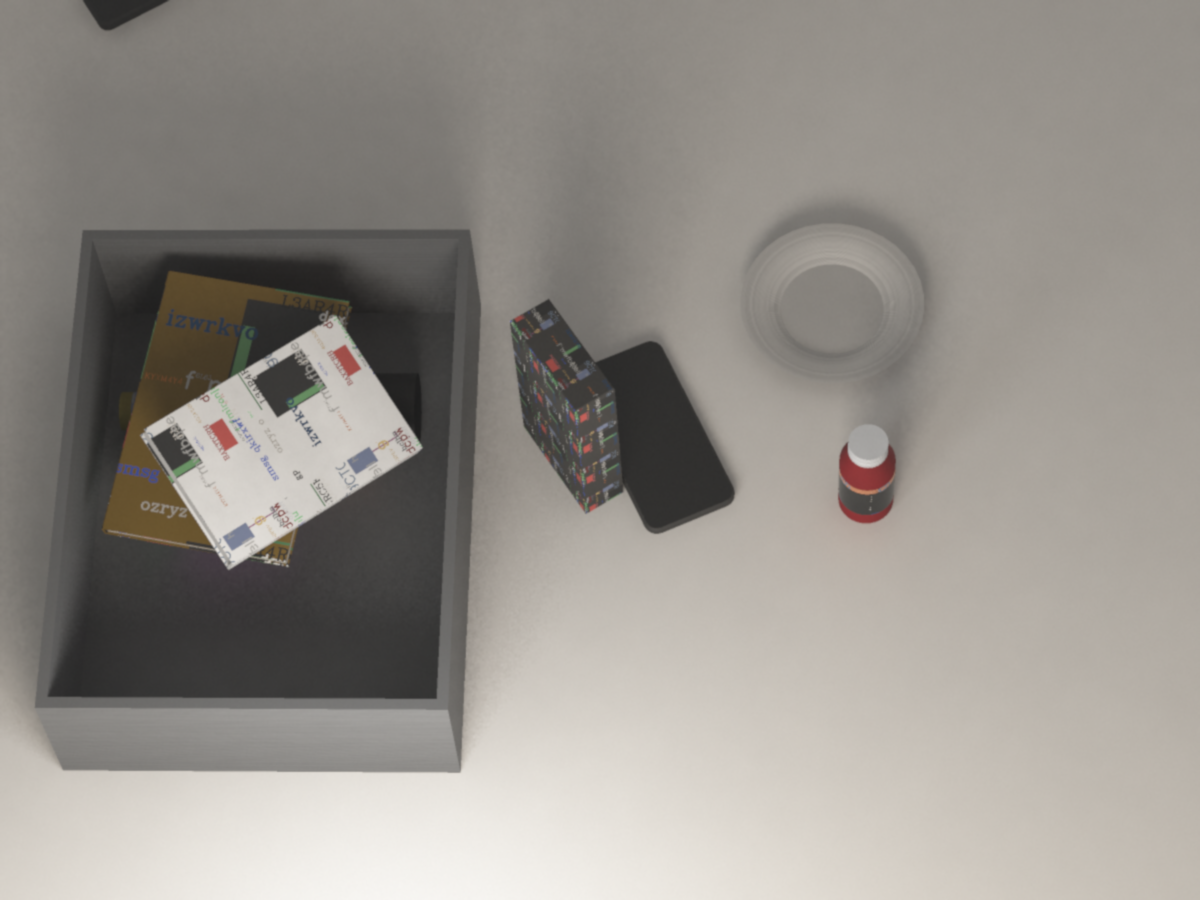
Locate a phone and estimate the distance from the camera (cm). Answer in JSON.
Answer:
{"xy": [663, 442], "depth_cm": 291.1}

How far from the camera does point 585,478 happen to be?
284.3 centimetres

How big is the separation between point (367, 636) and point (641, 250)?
396mm

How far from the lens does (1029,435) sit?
2910 mm

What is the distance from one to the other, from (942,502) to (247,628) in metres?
0.542

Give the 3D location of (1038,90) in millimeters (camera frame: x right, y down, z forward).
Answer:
(357, -293, 3052)

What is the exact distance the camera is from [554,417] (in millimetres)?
2814

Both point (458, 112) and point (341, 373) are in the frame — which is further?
point (458, 112)

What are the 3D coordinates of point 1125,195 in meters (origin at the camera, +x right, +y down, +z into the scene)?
(0.421, -0.204, 3.004)

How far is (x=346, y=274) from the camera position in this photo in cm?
292.7

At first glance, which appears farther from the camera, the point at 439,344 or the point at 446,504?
the point at 439,344

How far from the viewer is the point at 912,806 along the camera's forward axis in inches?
109.21

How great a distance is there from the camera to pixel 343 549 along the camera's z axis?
2887mm

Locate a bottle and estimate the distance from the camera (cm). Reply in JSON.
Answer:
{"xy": [866, 475], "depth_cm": 281.6}

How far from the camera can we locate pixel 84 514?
2856mm

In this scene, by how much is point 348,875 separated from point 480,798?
0.373ft

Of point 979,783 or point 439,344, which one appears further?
point 439,344

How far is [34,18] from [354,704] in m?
0.752

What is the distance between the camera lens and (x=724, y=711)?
2.815 meters
